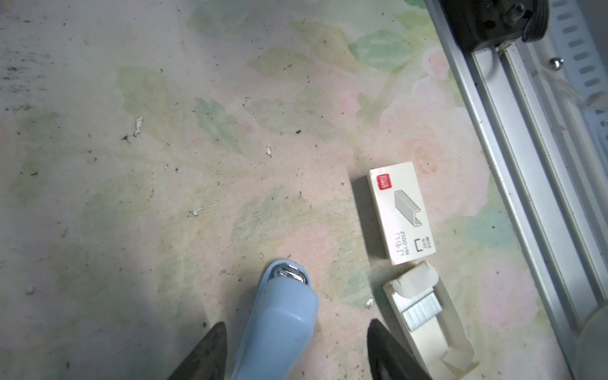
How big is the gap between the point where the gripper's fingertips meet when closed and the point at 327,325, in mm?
46

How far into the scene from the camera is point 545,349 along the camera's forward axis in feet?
0.49

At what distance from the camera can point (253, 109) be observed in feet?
0.45

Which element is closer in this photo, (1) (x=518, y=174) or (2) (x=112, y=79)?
(2) (x=112, y=79)

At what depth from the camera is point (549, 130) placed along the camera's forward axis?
0.17 meters

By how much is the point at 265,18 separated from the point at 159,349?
0.670ft

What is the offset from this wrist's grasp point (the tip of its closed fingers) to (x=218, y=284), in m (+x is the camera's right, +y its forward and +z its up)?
(-0.045, 0.032, 0.009)

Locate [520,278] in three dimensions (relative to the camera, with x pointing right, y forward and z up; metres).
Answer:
(0.161, 0.151, -0.047)

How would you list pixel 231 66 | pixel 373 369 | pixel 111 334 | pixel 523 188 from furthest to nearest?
pixel 523 188 > pixel 231 66 > pixel 111 334 > pixel 373 369

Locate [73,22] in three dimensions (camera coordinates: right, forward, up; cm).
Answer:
(-13.4, 13.0, 10.5)

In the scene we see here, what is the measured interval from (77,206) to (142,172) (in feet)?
0.12

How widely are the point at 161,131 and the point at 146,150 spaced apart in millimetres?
14

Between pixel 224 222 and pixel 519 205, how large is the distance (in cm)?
21.0

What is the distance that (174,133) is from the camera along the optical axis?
0.13m

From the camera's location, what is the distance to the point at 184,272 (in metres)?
0.12

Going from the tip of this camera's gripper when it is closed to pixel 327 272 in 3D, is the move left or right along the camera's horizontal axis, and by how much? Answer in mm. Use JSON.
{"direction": "right", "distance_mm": 21}

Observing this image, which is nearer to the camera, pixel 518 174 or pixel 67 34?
pixel 67 34

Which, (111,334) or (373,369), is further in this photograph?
(111,334)

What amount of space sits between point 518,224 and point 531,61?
0.12 metres

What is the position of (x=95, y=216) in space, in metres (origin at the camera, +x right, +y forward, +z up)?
(-0.114, 0.121, -0.005)

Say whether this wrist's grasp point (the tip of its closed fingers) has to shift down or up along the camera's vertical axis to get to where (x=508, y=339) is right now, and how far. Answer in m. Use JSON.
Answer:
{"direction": "down", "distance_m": 0.033}

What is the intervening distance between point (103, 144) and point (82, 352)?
10.8 cm

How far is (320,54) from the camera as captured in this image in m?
0.15

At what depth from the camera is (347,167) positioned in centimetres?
14.2

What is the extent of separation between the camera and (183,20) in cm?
13.8

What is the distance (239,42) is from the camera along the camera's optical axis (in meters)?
0.14

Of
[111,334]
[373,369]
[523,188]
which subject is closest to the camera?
[373,369]
